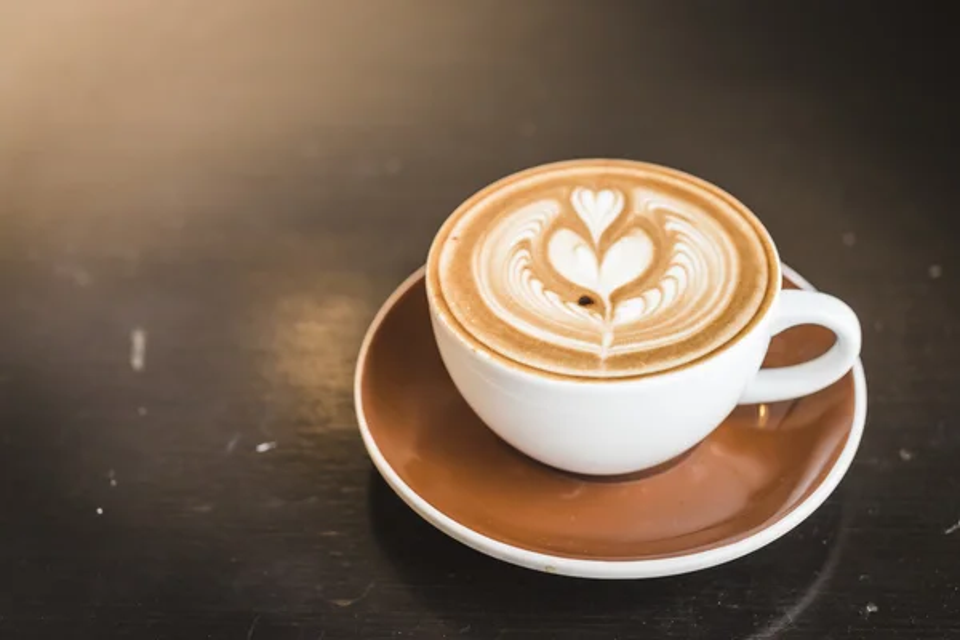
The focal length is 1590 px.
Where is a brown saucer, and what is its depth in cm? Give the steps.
Pixel: (578, 504)
Opposite edges: (367, 437), (837, 480)
Apparent size = √((837 - 367)² + (480 - 437)²) = 472 px
Physical size ≈ 14.1 cm
Depth = focal length · physical size / apparent size = 1590 · 14.1 / 472 = 47.5 cm
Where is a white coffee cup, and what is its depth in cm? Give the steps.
Pixel: (645, 399)
Opposite edges: (479, 415), (856, 357)
Apparent size = √((856 - 479)² + (415 - 357)²) = 381 px
Physical size ≈ 10.8 cm
Depth = focal length · physical size / apparent size = 1590 · 10.8 / 381 = 45.1 cm
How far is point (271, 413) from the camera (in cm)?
52.2
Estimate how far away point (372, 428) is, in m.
0.482
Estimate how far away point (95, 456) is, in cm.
51.0
